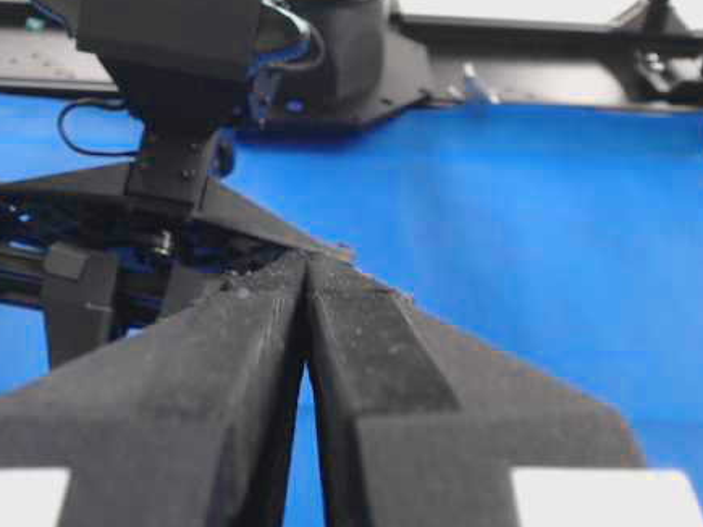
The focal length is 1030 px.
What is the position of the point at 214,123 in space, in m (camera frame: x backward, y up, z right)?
(-0.357, 0.049, -0.048)

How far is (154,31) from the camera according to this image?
32.5 centimetres

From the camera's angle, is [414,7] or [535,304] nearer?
[535,304]

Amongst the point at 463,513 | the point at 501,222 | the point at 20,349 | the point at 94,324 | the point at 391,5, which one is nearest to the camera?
the point at 463,513

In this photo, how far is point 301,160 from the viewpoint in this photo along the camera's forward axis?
715mm

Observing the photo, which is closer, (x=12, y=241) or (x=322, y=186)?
(x=12, y=241)

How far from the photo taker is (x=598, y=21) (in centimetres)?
92.4

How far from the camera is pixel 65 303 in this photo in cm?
32.7

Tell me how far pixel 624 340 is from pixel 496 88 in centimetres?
29.6

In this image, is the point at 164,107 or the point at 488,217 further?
the point at 488,217

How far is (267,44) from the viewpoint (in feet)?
1.129

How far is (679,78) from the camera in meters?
0.840

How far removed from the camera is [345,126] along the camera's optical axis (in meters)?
0.729

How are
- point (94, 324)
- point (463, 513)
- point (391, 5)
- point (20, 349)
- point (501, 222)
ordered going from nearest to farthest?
1. point (463, 513)
2. point (94, 324)
3. point (20, 349)
4. point (501, 222)
5. point (391, 5)

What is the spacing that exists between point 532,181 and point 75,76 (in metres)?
0.351

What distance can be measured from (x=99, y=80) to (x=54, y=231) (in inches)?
17.44

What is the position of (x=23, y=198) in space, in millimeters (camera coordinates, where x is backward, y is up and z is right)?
(-347, 22, -113)

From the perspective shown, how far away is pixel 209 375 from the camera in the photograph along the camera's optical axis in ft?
0.217

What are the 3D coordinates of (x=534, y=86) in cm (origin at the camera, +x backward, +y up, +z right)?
(-83.2, 14.2, 14.6)

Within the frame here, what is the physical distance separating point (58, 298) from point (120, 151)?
39.6cm

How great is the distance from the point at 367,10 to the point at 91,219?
425 millimetres

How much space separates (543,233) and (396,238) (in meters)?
0.096

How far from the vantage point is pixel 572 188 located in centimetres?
71.6
